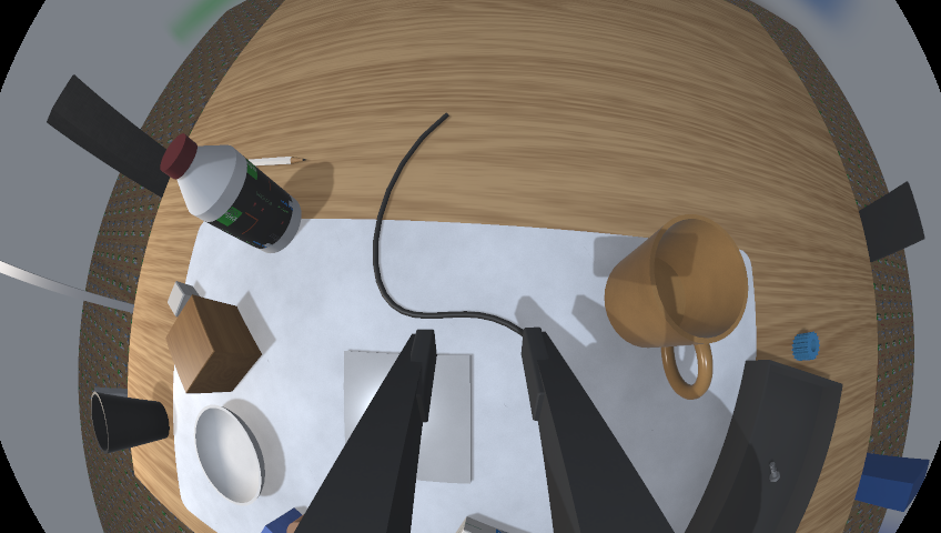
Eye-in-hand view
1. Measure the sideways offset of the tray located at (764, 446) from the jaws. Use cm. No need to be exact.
Right 27 centimetres.
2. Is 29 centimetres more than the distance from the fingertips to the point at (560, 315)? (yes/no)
Yes.
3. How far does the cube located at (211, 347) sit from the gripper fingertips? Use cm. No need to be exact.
About 21 centimetres.
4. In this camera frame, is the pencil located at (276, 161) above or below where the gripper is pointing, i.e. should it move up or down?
Up.
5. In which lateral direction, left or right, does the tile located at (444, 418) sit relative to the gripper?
Left.
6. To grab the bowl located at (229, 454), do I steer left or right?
Left.
